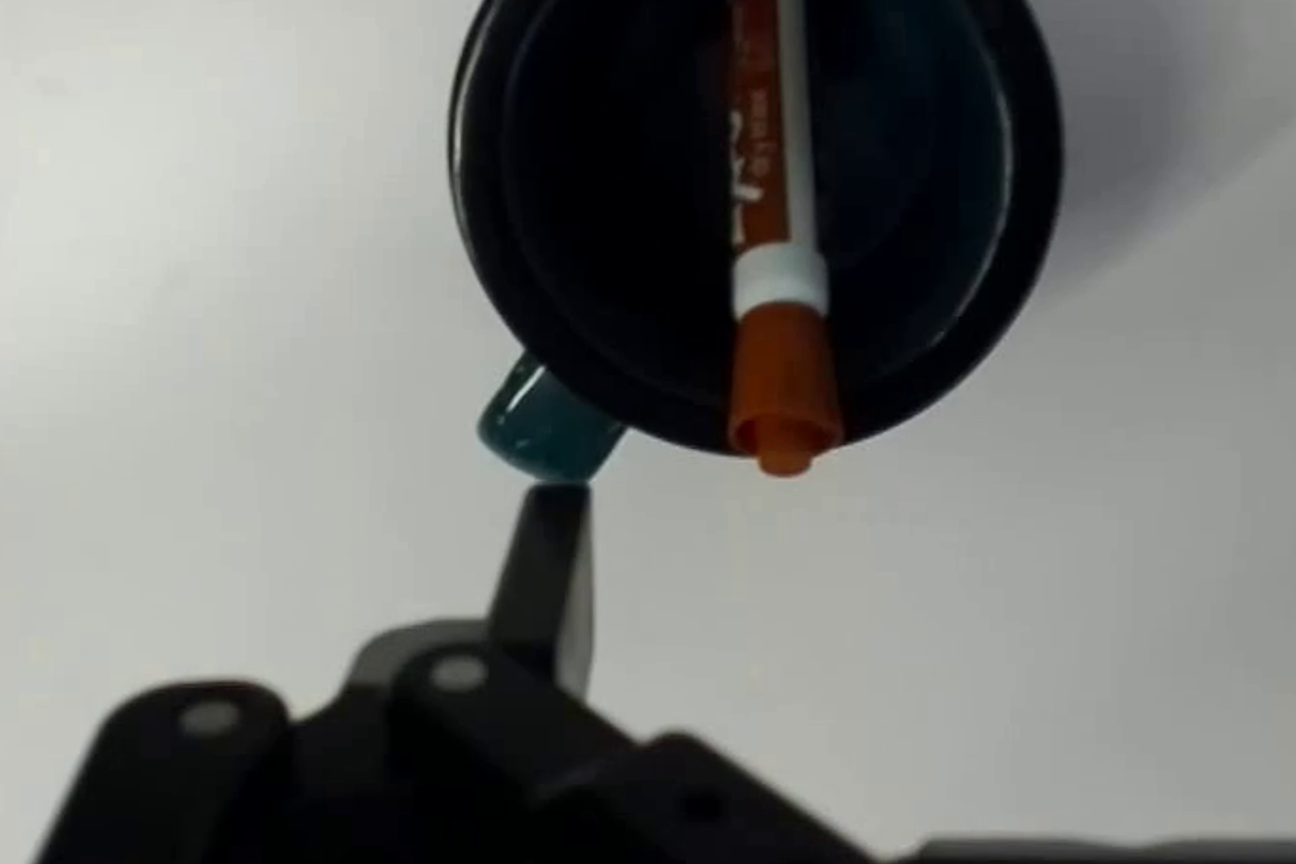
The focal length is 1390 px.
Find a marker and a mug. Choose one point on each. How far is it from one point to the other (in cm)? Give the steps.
Marker: at (783, 387), depth ≈ 23.0 cm
Mug: at (588, 93), depth ≈ 27.3 cm
Difference across the image ≈ 6.8 cm
Depth difference = 27.3 - 23.0 = 4.3 cm
Straight-line distance = √(difference across the image² + depth difference²) = √(6.8² + 4.3²) = 8.0 cm
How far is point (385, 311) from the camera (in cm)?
34.3
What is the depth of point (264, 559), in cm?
36.6
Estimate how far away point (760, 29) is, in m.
0.267
